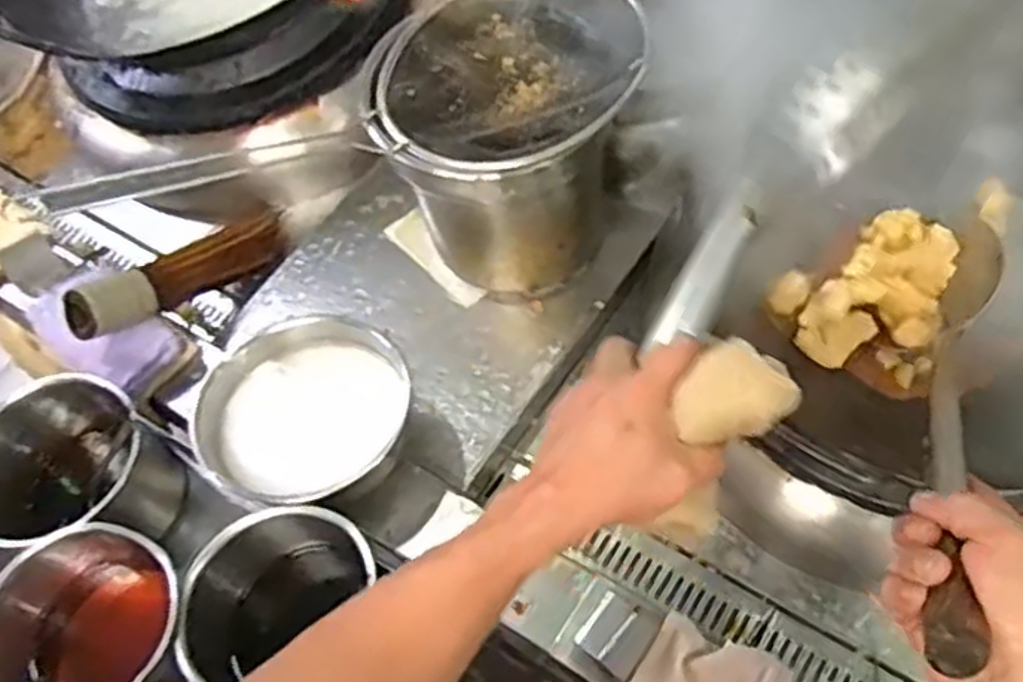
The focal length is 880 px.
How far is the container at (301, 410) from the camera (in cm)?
80.0
